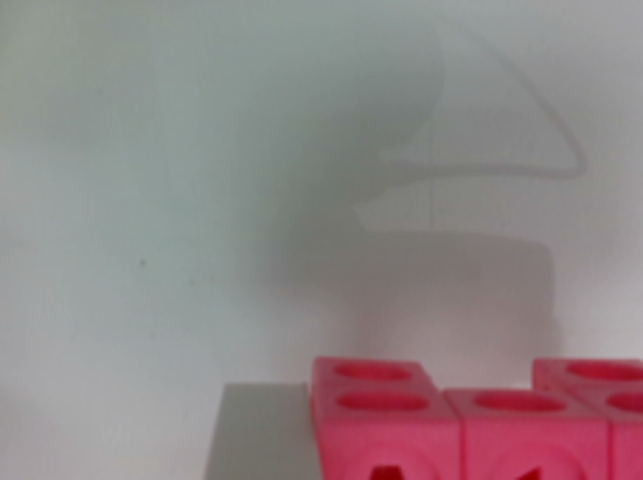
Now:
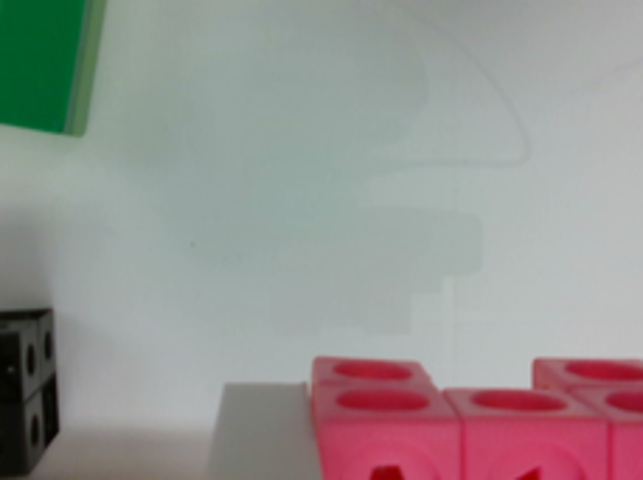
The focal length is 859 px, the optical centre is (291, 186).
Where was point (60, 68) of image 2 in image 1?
out of view
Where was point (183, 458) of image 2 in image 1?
out of view
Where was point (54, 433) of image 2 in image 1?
out of view
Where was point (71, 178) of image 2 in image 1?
out of view
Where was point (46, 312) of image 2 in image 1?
out of view
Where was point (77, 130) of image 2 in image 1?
out of view
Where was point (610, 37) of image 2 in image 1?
out of view
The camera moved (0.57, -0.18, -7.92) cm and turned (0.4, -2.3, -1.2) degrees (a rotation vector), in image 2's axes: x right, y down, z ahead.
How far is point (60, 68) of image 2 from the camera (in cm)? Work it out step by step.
Match in image 1: out of view, so can't triangulate
Depth: about 22.3 cm
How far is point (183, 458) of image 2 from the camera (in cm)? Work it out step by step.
Match in image 1: out of view, so can't triangulate
Depth: about 25.4 cm
